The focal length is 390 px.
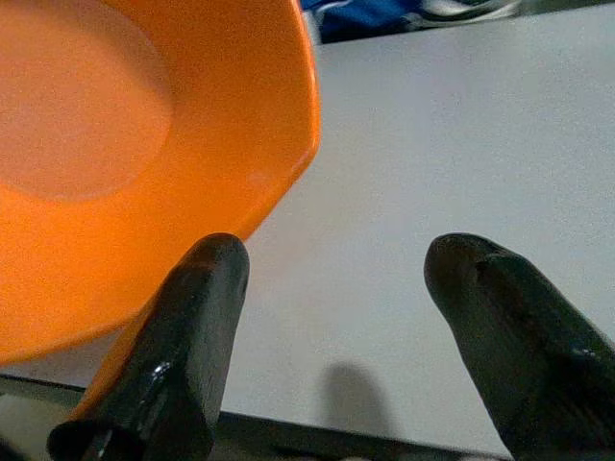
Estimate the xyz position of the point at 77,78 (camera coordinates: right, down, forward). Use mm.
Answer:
(-103, -66, 173)

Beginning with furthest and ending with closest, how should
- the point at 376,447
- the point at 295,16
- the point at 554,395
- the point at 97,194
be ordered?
the point at 97,194
the point at 295,16
the point at 376,447
the point at 554,395

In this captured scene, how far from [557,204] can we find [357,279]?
0.364ft

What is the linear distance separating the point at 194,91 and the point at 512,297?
6.43 inches

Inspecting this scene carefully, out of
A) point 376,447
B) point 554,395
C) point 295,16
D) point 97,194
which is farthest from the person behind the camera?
point 97,194

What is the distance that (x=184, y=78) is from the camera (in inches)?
7.21

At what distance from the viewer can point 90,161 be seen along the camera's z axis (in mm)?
176

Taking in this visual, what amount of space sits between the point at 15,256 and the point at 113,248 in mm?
35

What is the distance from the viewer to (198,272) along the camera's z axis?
76 mm

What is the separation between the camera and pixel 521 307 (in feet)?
0.22

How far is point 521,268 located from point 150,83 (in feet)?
0.58

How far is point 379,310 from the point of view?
159mm

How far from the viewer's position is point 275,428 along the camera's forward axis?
0.415 ft

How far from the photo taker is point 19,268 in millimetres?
148

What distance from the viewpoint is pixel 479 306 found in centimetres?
7.6

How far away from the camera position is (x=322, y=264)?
0.622 ft

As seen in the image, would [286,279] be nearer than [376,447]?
No

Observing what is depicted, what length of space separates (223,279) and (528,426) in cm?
6.2

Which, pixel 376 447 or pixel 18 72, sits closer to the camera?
pixel 376 447

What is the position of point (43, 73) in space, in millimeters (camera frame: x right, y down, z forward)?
(-114, -67, 168)

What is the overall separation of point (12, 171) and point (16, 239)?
32mm

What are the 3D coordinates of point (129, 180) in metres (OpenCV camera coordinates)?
(-0.083, -0.022, 0.182)

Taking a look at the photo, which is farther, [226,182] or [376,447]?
[226,182]
